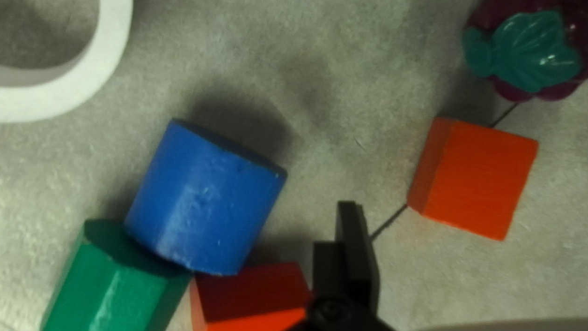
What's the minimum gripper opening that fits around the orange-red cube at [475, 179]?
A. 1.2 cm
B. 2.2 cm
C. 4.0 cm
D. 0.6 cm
C
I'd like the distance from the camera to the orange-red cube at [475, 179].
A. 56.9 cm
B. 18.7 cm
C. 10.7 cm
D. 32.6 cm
B
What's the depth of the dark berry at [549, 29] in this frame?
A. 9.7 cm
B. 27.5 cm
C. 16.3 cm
C
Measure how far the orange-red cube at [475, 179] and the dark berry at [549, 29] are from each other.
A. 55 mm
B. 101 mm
A
